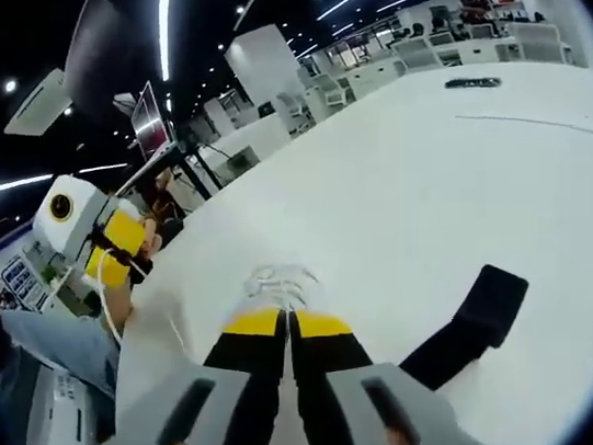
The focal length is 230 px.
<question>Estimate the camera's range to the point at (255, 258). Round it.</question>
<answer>About 34 cm.</answer>
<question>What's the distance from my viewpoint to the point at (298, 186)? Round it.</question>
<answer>About 47 cm.</answer>
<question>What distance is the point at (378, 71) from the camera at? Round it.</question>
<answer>About 227 cm.</answer>
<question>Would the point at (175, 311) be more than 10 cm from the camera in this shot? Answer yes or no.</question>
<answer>Yes.</answer>
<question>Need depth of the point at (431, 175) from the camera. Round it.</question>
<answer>About 28 cm.</answer>
